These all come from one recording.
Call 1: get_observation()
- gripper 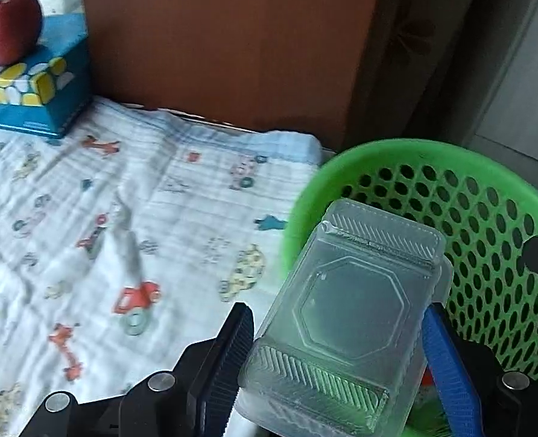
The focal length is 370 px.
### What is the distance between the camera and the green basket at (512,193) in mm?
296

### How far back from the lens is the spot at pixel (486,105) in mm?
490

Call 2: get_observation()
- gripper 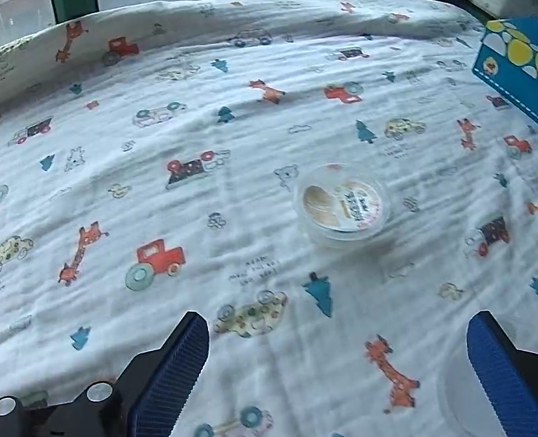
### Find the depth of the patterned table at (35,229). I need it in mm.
263

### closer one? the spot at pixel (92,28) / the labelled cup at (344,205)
labelled cup at (344,205)

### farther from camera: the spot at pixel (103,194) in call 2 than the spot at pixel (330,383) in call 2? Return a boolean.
True

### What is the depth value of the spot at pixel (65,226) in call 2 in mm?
266

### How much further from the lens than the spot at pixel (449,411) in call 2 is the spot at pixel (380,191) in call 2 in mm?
62

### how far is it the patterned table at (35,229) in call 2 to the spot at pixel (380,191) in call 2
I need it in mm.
274

